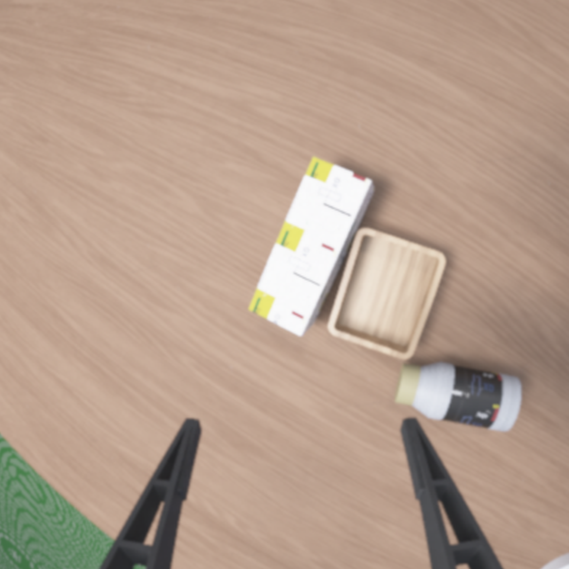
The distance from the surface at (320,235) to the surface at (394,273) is 6.9 cm.
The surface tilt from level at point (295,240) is 0 degrees.
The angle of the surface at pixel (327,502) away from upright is 90 degrees.
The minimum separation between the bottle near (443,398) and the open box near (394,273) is 0.5 cm.
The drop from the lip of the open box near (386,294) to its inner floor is 2.2 cm.
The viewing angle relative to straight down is 17 degrees.
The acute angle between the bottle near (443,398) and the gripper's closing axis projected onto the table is 10 degrees.
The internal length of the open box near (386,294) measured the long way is 7.2 cm.
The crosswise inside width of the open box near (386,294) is 5.7 cm.
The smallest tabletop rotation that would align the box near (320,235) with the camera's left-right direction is 66 degrees.
